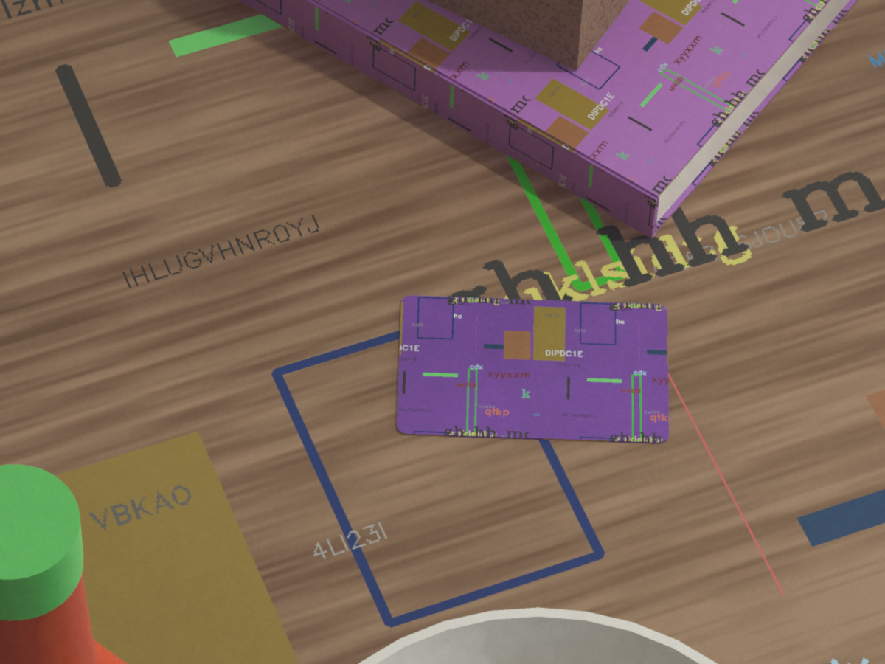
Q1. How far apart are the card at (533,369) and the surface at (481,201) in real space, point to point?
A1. 0.07 metres.

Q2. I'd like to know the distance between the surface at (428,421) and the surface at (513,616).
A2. 0.13 metres.

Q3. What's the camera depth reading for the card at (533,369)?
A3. 1.25 metres.

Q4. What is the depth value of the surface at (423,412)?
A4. 1.24 metres.

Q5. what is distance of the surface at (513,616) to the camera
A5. 1.12 metres.

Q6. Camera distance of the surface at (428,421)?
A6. 1.24 metres.

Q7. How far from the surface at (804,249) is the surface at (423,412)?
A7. 0.14 metres.

